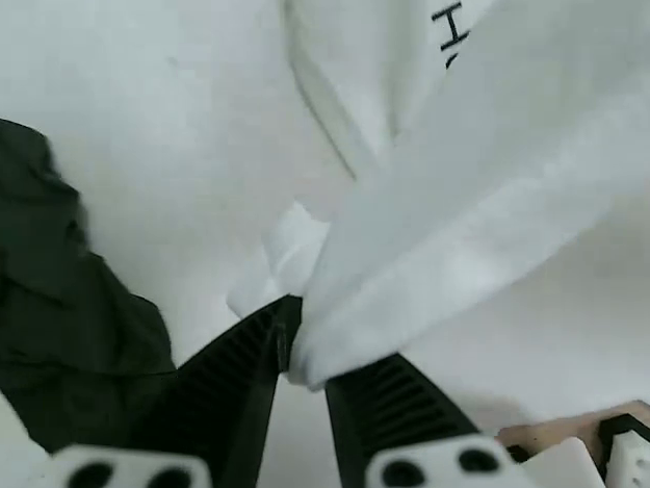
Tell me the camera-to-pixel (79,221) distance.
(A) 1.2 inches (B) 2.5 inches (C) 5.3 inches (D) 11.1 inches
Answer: D
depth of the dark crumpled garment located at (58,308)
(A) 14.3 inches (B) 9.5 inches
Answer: B
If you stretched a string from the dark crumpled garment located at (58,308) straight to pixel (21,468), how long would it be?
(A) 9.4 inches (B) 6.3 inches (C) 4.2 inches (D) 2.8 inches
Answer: B
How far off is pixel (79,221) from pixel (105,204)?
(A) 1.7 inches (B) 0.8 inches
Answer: B
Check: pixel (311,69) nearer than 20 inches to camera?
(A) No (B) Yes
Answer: B
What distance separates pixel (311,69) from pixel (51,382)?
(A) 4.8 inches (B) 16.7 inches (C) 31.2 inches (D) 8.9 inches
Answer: D
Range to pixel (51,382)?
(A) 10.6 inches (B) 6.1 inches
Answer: A
